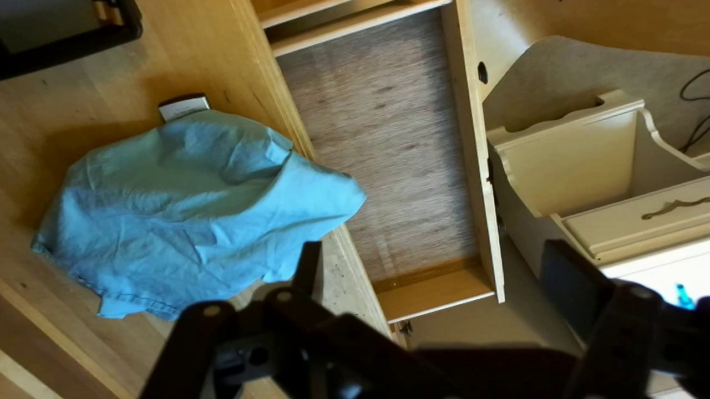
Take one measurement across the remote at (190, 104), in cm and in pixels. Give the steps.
True size ≈ 5.2 cm
Edges: (160, 113), (207, 99)
Size in the image = √((207 − 160)² + (113 − 99)²) = 49 px
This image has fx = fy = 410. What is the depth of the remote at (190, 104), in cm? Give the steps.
Distance from the camera = focal length × true size ÷ size in the image = 410 × 5.2 ÷ 49 = 43.5 cm
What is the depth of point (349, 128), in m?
0.611
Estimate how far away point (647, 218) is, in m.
0.808
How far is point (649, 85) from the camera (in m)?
1.221
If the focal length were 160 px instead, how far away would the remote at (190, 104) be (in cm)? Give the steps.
Distance from the camera = focal length × true size ÷ size in the image = 160 × 5.2 ÷ 49 = 17.0 cm
